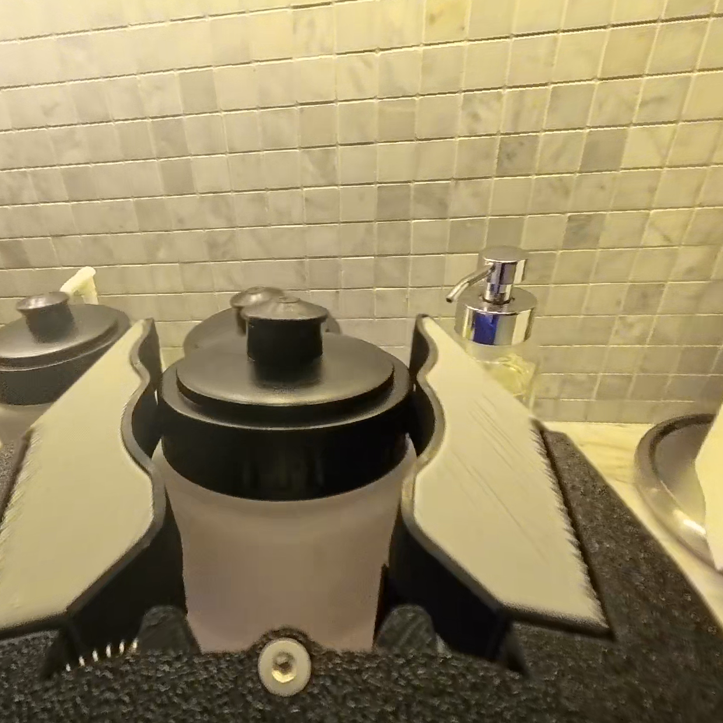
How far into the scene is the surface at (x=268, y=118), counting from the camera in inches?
13.2
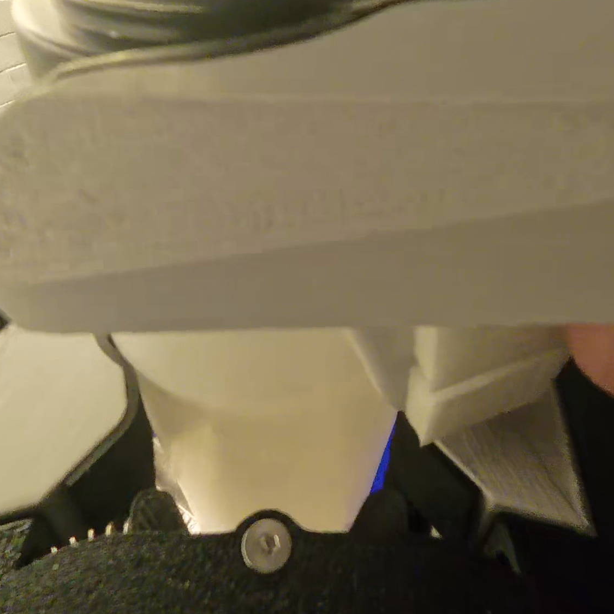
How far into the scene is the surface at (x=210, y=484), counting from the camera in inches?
3.9
